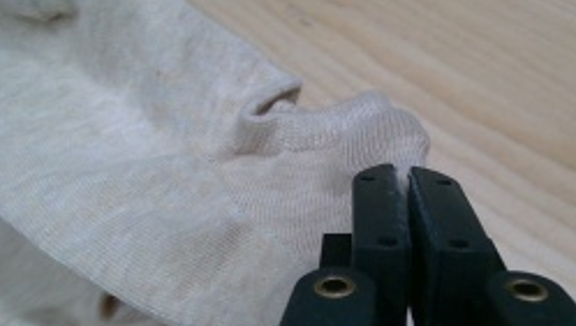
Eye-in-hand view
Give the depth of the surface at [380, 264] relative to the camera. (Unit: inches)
About 2.8 in
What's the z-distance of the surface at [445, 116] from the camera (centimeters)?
About 18.6 cm
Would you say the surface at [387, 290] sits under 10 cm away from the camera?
Yes
